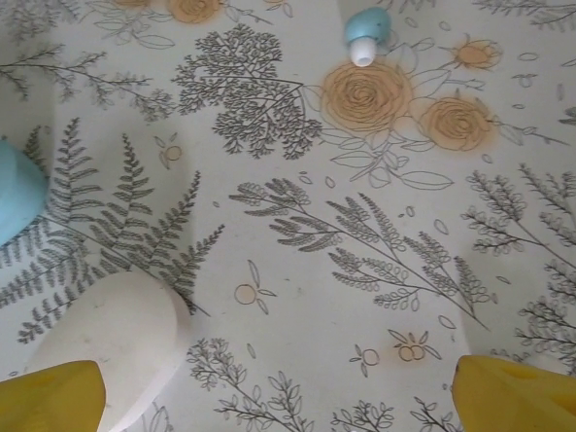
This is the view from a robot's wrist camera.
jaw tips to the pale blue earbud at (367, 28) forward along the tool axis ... 12.2 centimeters
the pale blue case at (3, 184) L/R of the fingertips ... Left
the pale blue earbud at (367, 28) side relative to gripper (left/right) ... Right
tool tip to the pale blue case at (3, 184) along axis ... 7.4 centimeters
